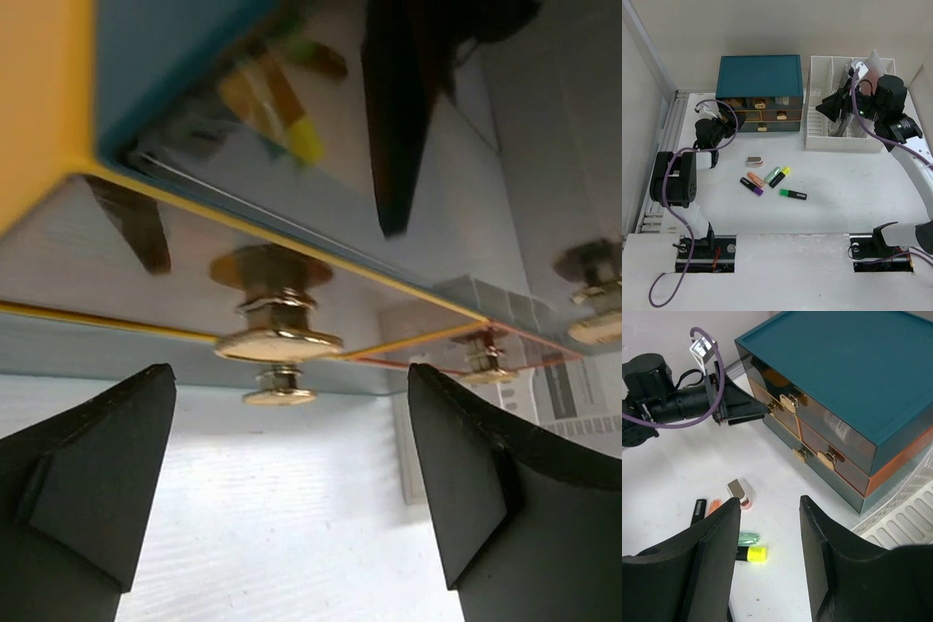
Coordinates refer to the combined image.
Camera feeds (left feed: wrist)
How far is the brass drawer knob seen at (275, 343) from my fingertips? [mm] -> 16 mm.
